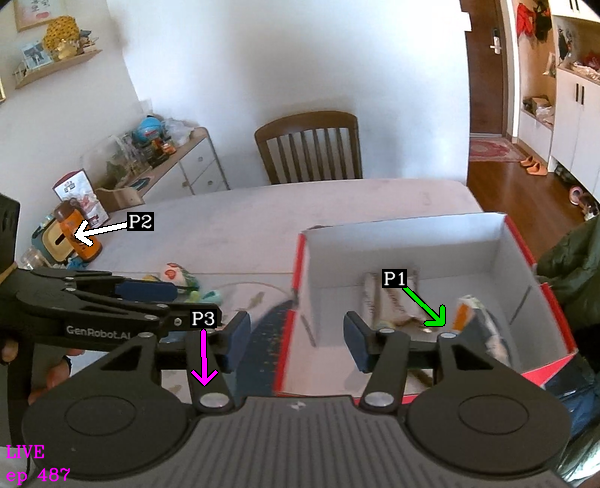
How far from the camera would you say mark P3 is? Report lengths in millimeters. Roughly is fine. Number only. 62
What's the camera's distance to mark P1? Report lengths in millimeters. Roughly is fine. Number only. 322
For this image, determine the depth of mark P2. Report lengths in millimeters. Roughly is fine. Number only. 615
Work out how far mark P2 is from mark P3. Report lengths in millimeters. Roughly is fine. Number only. 818
